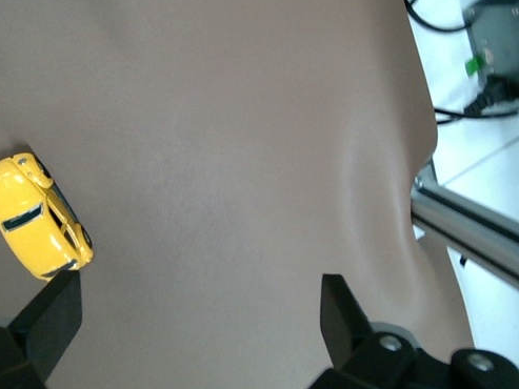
In the gripper's forward direction, the gap from the tips to the car at column 32, row 213 measures 123 millimetres.
For the fingers to line up with the car at column 32, row 213, the hand should shift 128 millimetres to the left.
